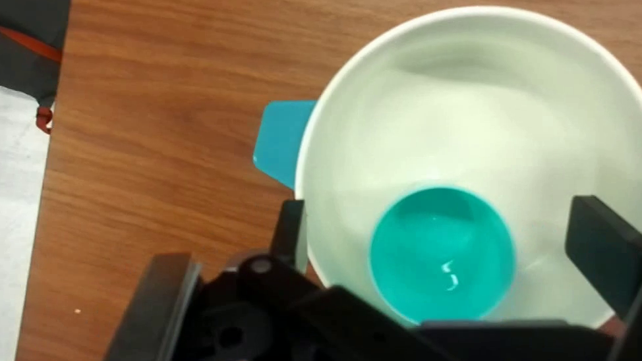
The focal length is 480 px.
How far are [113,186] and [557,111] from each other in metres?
0.223

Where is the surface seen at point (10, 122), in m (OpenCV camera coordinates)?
(-0.694, -0.131, 1.134)

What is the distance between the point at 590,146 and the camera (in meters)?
0.188

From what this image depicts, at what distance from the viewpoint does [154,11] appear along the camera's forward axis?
247mm

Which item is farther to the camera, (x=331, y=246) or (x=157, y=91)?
(x=157, y=91)

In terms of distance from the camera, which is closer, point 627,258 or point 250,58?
point 627,258

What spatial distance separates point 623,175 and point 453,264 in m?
0.076

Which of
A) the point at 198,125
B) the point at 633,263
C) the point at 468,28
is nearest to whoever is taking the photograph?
the point at 633,263

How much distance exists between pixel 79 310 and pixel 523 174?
0.242 m

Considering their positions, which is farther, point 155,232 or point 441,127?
point 155,232

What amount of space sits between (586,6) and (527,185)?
8.3 cm

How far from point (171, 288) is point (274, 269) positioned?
2.3cm

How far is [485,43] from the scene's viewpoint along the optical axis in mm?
188

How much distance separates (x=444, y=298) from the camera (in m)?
0.203

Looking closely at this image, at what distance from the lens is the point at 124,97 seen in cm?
25.6

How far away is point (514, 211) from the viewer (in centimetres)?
21.9

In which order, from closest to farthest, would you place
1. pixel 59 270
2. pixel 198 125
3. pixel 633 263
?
pixel 633 263 → pixel 198 125 → pixel 59 270

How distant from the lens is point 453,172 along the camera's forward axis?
0.736ft

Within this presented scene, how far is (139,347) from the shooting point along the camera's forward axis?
0.091m

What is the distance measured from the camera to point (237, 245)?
0.251 meters

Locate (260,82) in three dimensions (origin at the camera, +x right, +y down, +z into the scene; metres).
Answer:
(-0.029, -0.049, 0.239)

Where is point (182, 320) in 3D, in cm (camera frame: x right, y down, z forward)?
(-2.7, 2.8, 9.9)

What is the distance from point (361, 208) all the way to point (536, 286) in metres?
0.084
